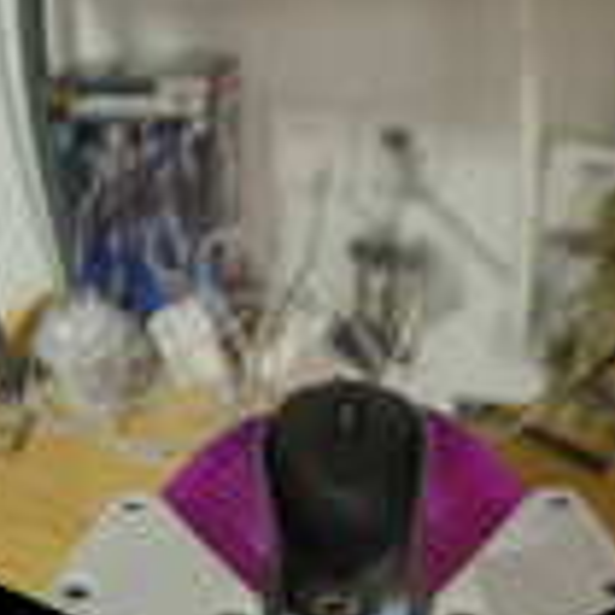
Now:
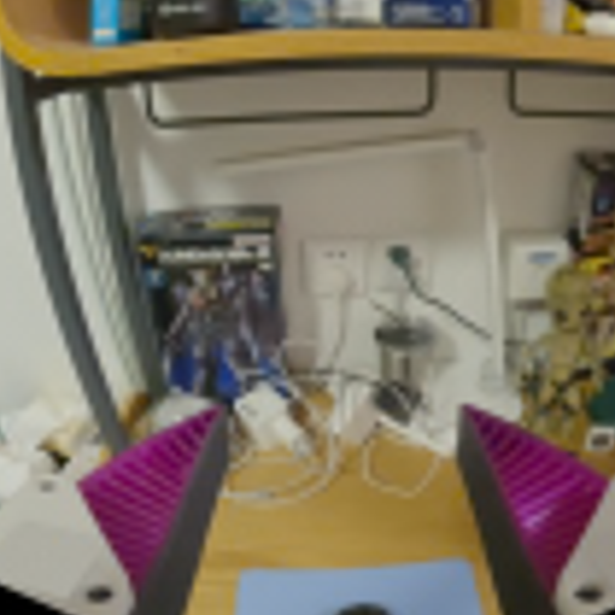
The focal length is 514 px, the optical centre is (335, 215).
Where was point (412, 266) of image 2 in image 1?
[414, 159]
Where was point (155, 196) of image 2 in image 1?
[89, 40]
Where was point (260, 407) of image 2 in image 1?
[180, 327]
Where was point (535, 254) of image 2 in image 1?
[588, 165]
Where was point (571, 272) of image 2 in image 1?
out of view
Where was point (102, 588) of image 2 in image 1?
on the gripper
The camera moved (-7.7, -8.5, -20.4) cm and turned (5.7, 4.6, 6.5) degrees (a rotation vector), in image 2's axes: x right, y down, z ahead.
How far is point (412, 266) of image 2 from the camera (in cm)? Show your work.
In image 1: (414, 159)
Lens distortion: small
Corrected for the turn = (414, 159) rotated by (-5.7, -4.6, -6.5) degrees = (368, 204)
Parallax in y = 204 - 266 = -62 px
Pixels from centre = 204 - 215 = -11 px
Depth = (focal length * move down - pixels from centre * move ahead) / parallax = (514 * (-8.5) - (-11) * (-20.4)) / (-62) = (-4369 - 224.4) / (-62) = -4593.4 / (-62) = 74.1 cm
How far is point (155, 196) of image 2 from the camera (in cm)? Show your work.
In image 1: (89, 40)
Lens distortion: too large to triangulate
Estimated depth: about 69.4 cm
